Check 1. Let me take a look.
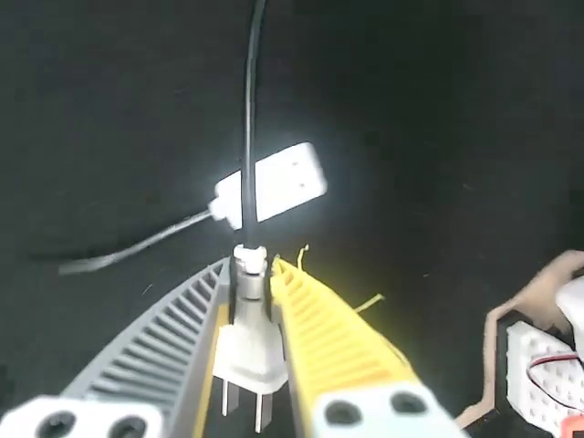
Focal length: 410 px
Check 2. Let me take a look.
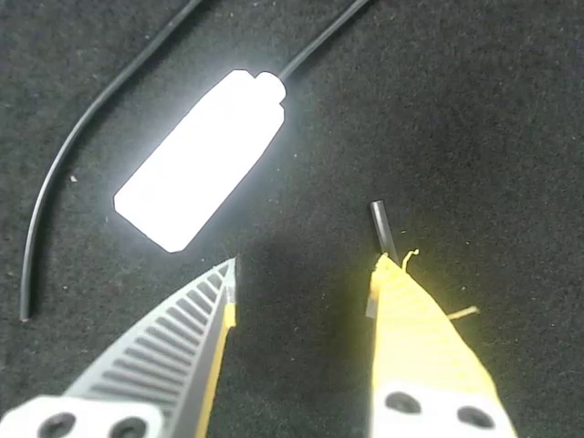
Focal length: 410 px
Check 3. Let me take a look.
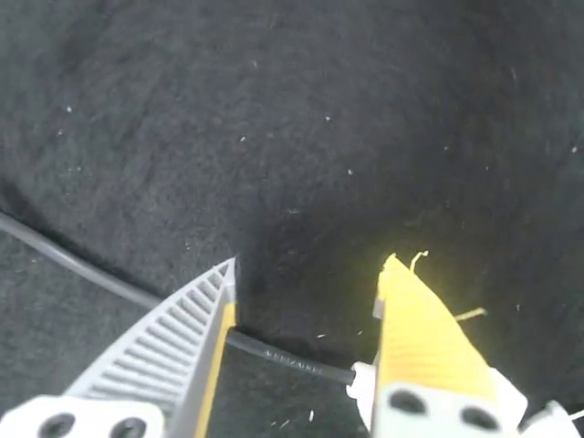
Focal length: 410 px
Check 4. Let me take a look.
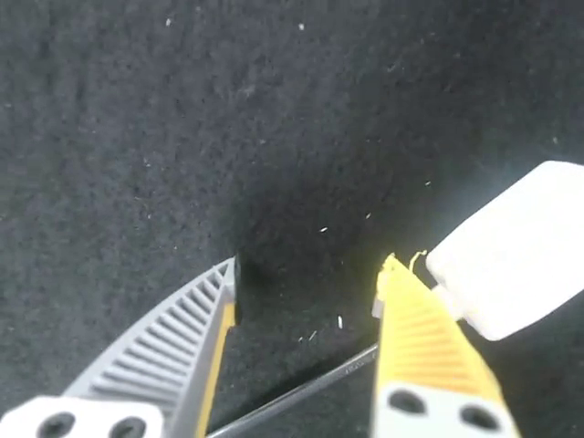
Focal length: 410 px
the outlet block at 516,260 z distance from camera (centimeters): 11.1
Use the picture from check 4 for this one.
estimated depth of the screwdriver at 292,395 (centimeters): 14.1
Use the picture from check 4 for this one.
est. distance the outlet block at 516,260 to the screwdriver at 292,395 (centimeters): 8.2
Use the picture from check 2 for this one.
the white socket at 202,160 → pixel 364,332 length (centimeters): 9.1
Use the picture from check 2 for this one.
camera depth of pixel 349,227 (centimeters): 14.5
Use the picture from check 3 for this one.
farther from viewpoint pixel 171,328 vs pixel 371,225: pixel 371,225
